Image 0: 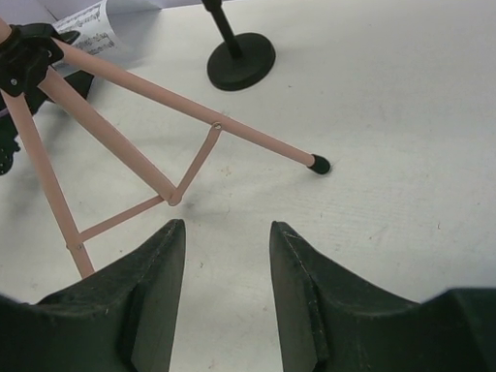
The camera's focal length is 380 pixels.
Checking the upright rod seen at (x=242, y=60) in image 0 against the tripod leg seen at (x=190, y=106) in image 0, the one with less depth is the tripod leg.
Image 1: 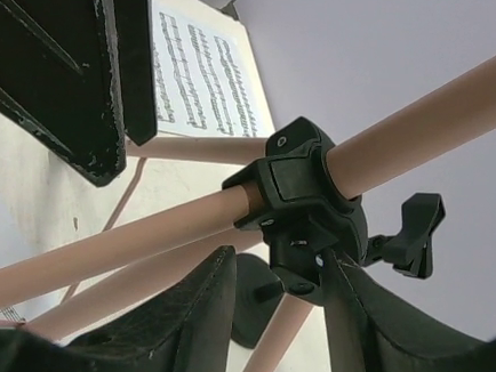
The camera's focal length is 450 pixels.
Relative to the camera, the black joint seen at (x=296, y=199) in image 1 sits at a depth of 14.0 cm.
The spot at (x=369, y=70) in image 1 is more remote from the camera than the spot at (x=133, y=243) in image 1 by 48.7 cm.
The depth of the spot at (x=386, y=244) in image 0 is 38.9 cm.
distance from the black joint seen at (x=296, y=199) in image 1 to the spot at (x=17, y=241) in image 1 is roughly 29.3 cm
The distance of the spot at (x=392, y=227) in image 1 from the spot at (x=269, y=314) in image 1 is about 20.9 cm.
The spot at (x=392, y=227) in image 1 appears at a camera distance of 58.7 cm.
